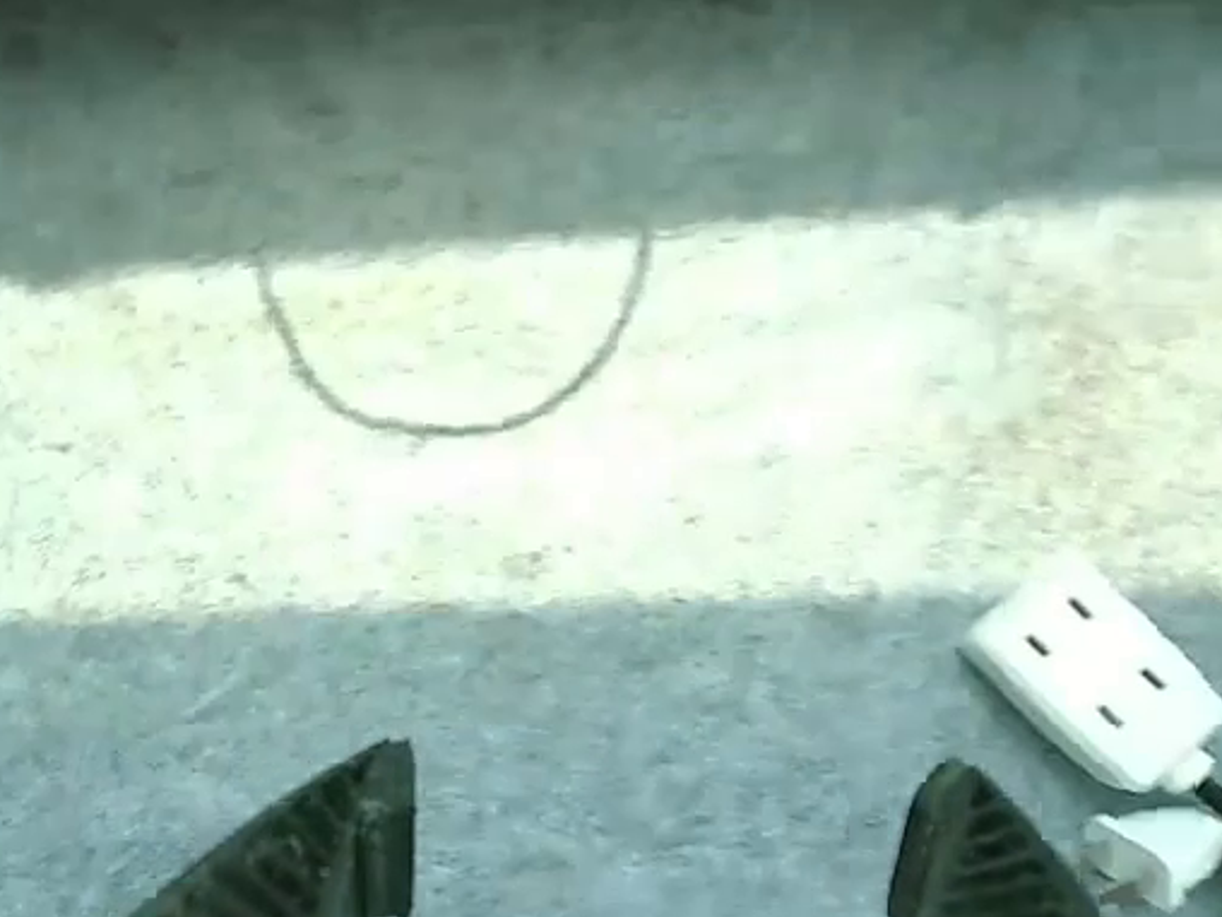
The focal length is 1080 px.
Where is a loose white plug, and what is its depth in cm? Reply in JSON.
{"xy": [1158, 848], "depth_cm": 23.4}
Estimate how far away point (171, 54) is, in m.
0.26
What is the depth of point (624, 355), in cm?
25.2
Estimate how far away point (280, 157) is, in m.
0.26
